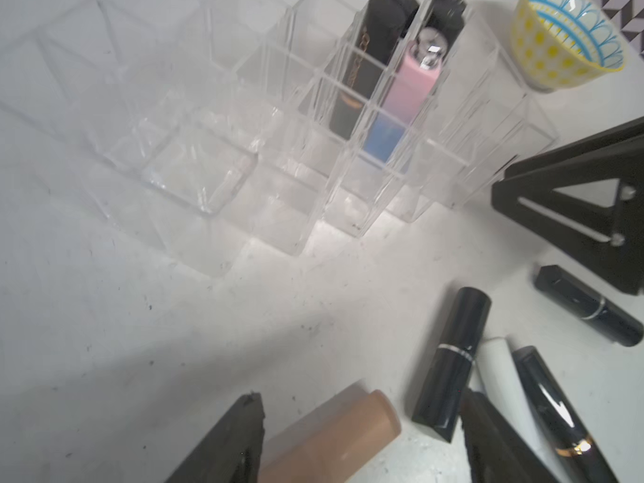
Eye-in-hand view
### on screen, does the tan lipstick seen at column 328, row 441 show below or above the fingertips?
The tan lipstick seen at column 328, row 441 appears below the fingertips in the picture.

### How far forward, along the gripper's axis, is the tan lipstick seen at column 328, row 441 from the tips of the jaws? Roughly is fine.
For the fingertips to be even with the tan lipstick seen at column 328, row 441, the arm must advance 0.02 m.

